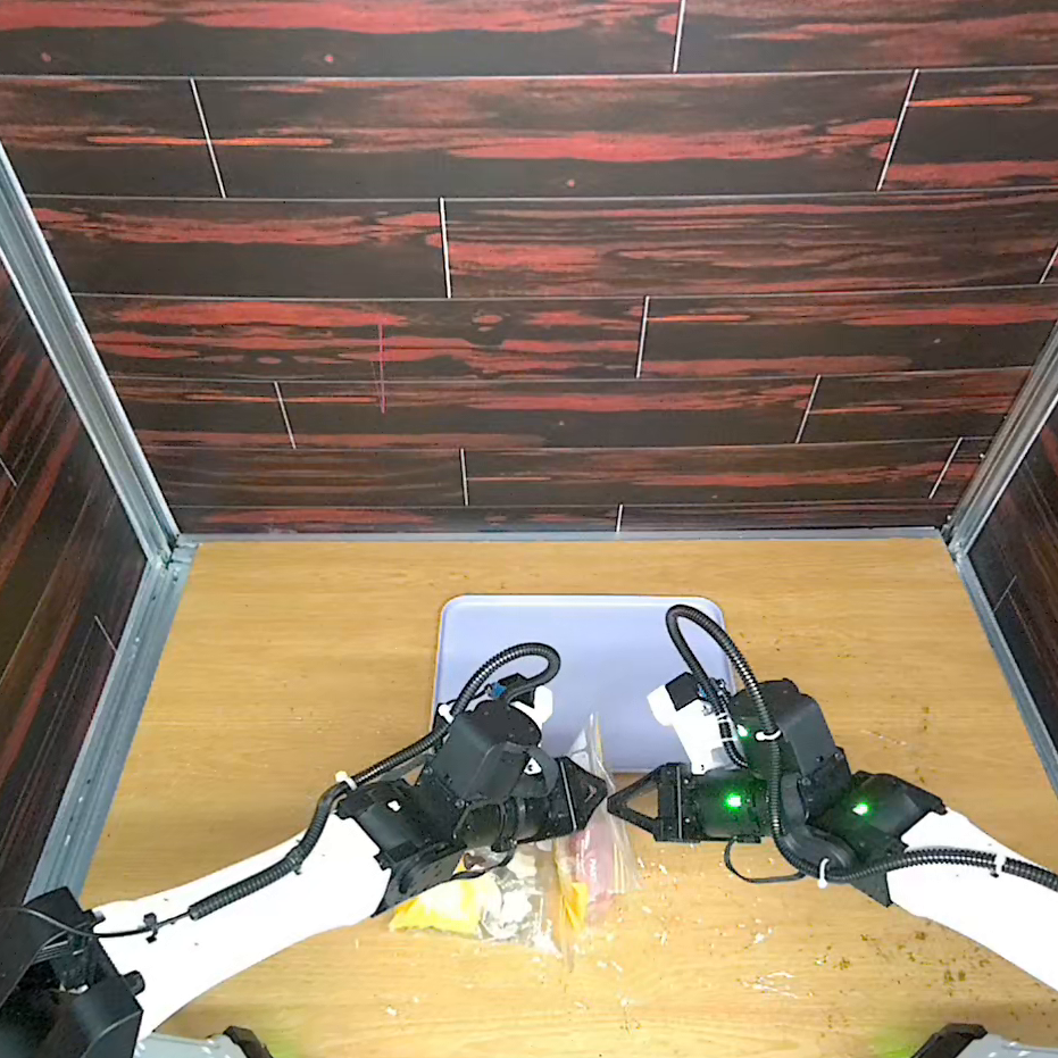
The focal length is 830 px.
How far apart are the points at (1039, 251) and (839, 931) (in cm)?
77.1
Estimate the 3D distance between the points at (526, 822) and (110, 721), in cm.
66.1
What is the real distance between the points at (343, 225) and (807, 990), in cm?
92.0
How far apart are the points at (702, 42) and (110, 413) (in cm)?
79.2
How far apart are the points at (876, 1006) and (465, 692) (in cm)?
55.3
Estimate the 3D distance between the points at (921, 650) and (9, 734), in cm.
110.8
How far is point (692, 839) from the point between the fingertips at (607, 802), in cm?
11.7
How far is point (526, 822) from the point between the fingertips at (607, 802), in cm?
12.7
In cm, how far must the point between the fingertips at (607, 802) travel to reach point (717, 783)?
12.9
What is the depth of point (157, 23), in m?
0.742
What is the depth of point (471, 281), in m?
0.924
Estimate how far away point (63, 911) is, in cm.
44.5
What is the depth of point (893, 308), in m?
0.960
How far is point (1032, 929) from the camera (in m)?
0.489
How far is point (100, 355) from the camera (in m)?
1.013
